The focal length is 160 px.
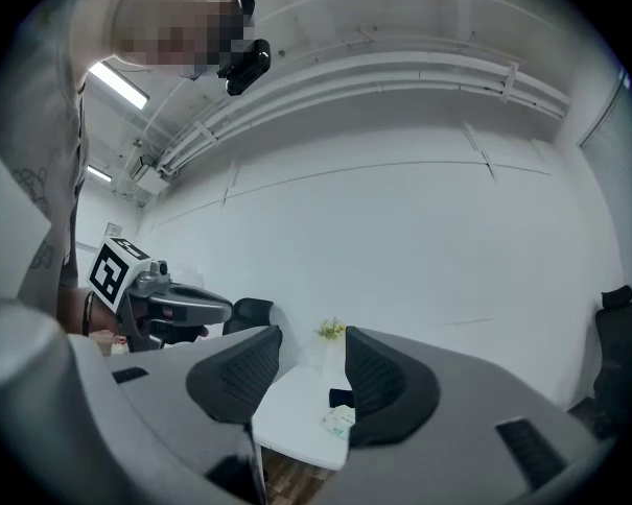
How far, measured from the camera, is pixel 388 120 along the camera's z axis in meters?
1.072

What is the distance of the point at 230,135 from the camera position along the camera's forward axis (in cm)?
125.2

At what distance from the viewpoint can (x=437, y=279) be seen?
0.737m

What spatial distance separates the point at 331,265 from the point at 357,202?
0.442 meters

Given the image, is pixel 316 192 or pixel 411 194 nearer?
pixel 411 194

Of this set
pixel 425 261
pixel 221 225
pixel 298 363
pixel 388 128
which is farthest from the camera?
pixel 221 225

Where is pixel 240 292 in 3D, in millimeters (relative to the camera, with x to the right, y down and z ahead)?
(-582, 313, 1134)

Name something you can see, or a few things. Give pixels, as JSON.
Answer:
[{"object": "wet wipes pack", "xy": [340, 422]}]

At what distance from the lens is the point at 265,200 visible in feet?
4.144

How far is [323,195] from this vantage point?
1086mm

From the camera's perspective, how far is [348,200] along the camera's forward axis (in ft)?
3.331

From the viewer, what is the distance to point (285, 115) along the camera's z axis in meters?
1.545

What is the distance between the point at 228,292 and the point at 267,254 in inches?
19.37

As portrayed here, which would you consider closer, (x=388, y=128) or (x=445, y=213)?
(x=445, y=213)

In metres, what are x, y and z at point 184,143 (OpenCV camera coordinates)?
(-1.499, -1.257, 1.266)

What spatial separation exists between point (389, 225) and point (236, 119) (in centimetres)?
159.1

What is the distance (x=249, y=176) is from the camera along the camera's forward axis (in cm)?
143.4

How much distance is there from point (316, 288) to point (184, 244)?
1.775 m
